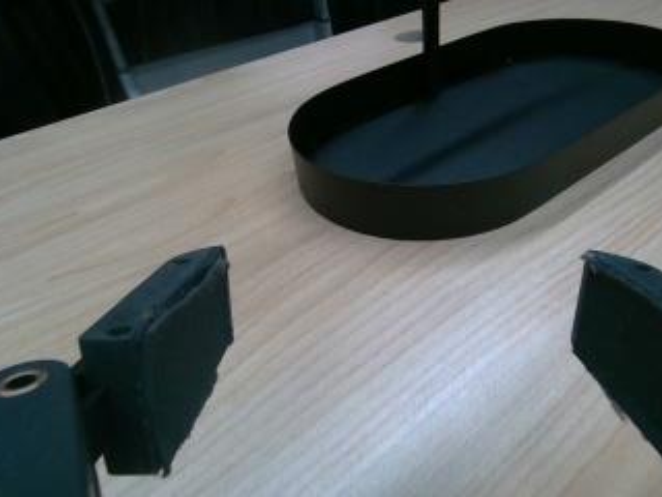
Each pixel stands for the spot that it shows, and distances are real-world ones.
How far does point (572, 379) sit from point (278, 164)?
212mm

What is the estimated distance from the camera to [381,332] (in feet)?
0.57

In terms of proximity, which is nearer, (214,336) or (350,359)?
(214,336)

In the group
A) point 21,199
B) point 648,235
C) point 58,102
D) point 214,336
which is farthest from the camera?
point 58,102

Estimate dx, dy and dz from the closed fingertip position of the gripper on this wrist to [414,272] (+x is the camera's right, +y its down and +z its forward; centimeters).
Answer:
(2.1, 0.3, 8.4)

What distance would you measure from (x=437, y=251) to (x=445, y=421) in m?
0.09

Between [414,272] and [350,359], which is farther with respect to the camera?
[414,272]

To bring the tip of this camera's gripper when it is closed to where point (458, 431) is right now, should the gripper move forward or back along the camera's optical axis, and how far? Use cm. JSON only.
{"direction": "forward", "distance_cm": 2.5}

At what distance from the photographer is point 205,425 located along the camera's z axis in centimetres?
15.4

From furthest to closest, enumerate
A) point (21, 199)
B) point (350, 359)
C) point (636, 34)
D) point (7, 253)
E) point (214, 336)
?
point (636, 34) > point (21, 199) > point (7, 253) > point (350, 359) > point (214, 336)

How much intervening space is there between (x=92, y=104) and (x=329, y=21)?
0.94 meters

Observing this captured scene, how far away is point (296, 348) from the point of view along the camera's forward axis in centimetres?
17.3

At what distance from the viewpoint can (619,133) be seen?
23.5 cm

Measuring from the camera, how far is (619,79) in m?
0.32

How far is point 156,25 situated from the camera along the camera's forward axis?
1604mm

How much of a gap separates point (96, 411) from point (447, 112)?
0.30m

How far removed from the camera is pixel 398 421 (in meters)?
0.14

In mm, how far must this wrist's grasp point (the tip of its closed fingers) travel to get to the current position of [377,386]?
58

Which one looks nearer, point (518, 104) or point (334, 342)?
point (334, 342)

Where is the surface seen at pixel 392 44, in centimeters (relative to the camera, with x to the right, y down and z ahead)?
(6.6, -21.8, 47.7)

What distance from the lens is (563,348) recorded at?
0.509 ft

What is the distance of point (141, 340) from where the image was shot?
6.6cm

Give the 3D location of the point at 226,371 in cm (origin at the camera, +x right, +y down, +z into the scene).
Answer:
(-3.9, 4.6, 17.0)

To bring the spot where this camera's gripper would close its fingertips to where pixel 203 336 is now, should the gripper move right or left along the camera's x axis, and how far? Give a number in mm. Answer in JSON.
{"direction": "left", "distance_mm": 40}

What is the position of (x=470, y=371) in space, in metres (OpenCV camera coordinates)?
(0.049, 0.043, 0.154)

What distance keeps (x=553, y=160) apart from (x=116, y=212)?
243 mm

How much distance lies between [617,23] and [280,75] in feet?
0.96
